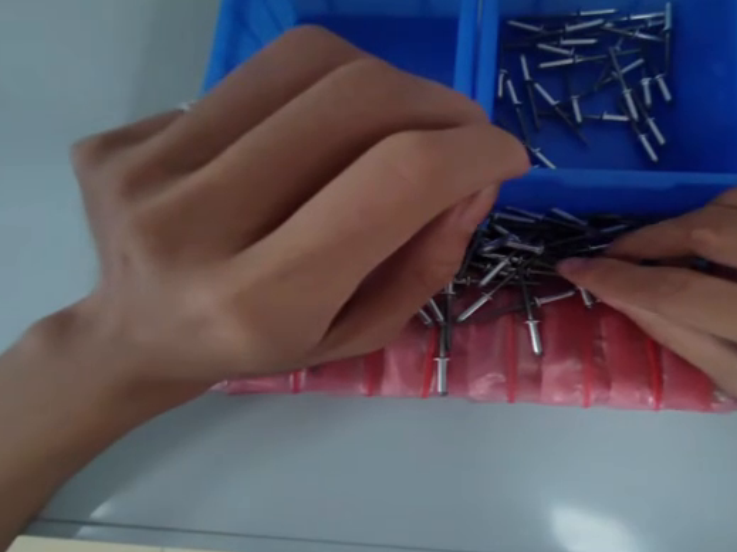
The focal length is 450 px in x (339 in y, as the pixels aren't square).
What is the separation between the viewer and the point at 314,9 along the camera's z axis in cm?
23.8

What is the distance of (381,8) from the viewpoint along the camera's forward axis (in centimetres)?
22.9

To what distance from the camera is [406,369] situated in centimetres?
16.7

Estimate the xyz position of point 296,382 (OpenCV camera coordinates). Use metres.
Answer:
(-0.027, 0.055, 0.178)

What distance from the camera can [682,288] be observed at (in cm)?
10.8

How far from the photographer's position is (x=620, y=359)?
15.5cm

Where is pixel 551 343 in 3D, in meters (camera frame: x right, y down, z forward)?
(0.071, 0.035, 0.163)

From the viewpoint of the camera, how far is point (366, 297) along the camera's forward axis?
0.116 m

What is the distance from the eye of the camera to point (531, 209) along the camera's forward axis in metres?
0.181

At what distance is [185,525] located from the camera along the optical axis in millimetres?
205

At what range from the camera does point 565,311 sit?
169 millimetres
